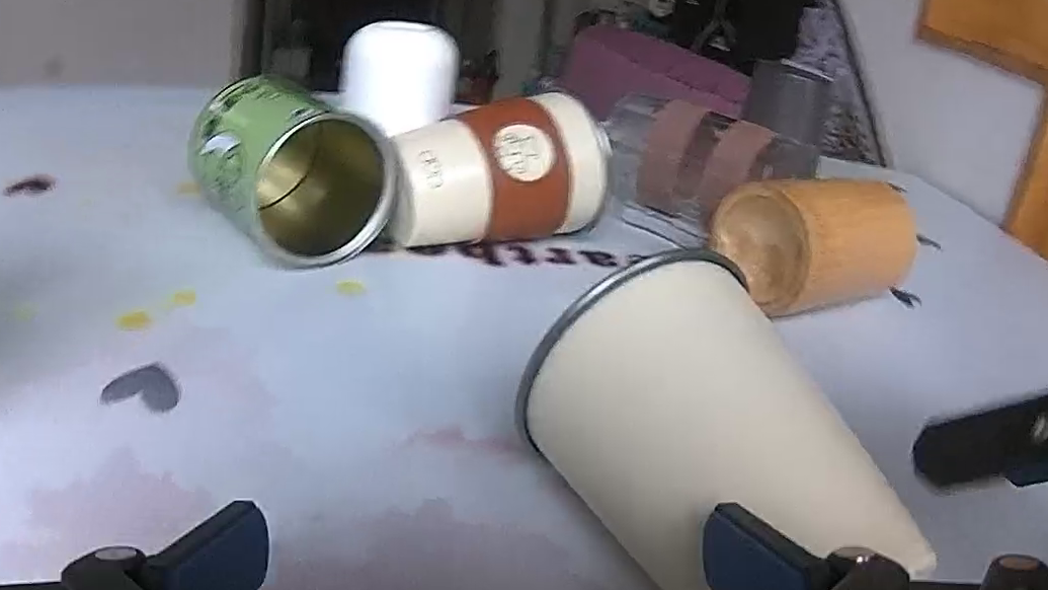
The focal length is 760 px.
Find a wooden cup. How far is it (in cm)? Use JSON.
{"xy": [816, 243], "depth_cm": 33.4}
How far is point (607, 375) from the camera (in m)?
0.189
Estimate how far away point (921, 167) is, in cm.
81.5
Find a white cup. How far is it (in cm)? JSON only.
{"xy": [664, 394], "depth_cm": 18.2}
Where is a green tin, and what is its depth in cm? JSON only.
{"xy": [304, 175], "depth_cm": 34.9}
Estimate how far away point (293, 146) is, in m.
0.339
